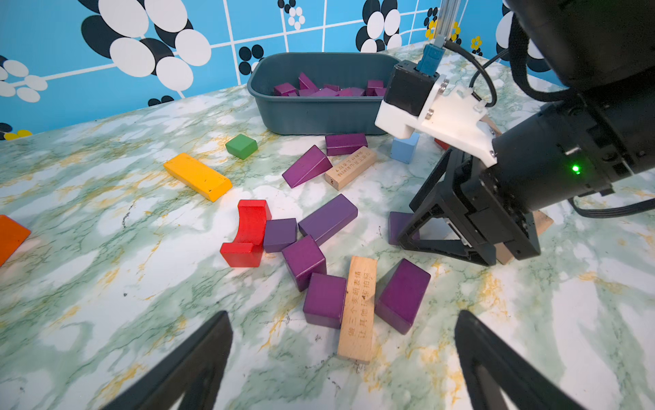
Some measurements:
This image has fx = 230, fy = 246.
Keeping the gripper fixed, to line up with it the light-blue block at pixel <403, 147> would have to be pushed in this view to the left.
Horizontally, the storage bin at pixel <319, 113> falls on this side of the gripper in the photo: left
